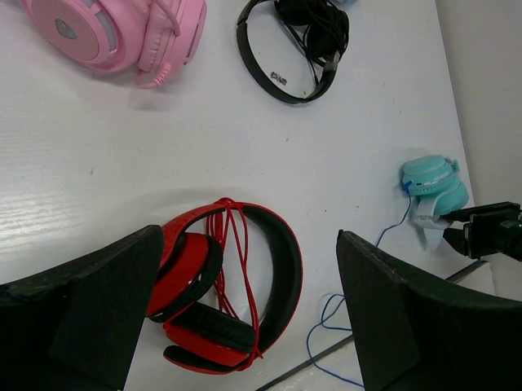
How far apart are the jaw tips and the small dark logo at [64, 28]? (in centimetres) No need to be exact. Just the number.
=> 24
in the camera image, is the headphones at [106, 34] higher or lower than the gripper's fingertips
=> higher
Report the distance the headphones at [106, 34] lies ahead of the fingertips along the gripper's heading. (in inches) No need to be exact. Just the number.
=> 7
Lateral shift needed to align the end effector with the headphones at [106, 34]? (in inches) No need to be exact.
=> left 5
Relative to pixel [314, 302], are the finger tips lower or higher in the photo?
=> higher
